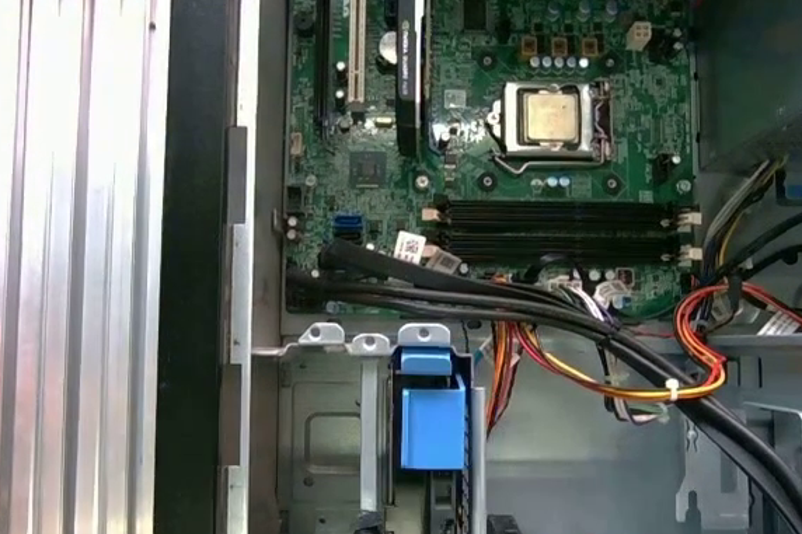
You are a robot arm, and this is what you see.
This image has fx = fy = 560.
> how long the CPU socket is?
2.8 inches.
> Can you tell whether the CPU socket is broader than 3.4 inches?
No.
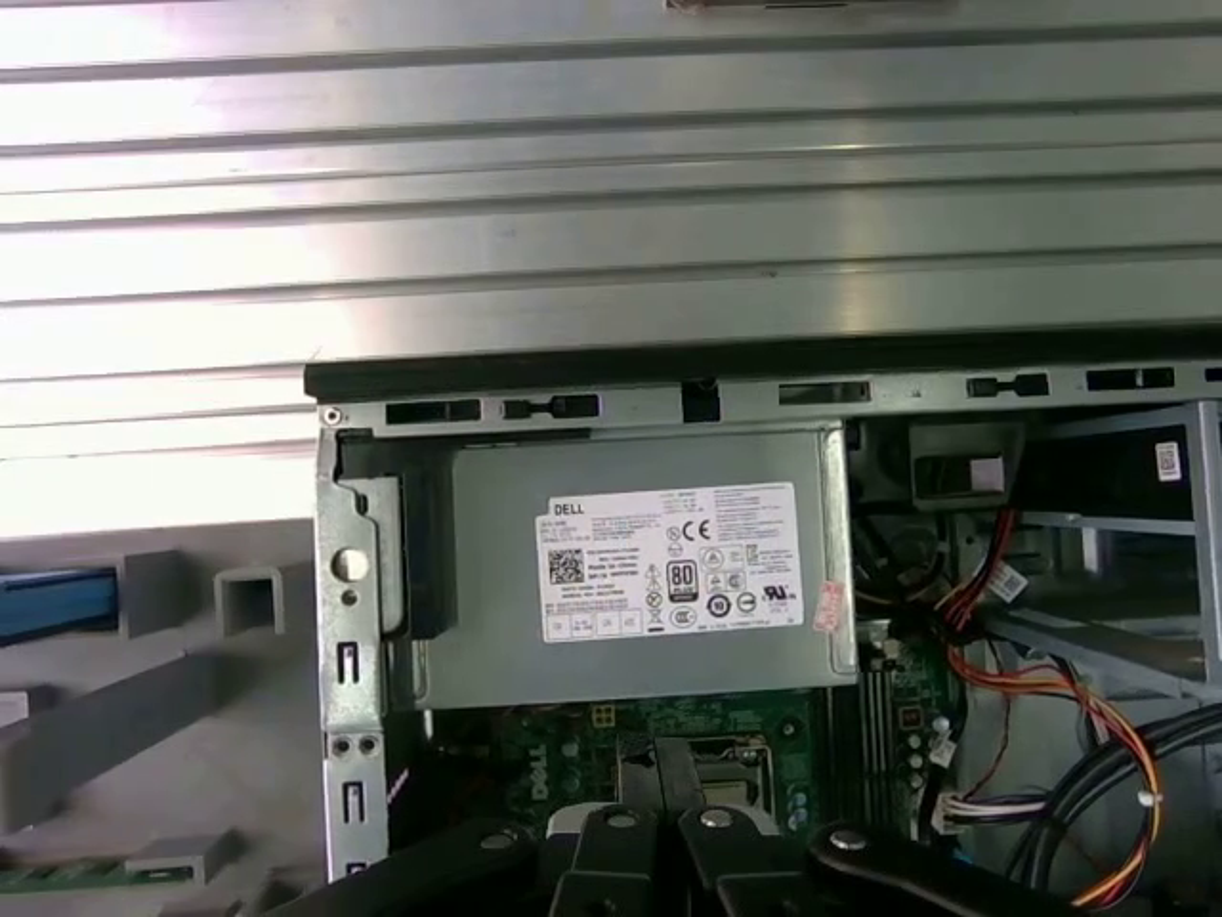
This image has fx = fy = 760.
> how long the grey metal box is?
4.6 inches.
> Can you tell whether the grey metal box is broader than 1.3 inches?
Yes.
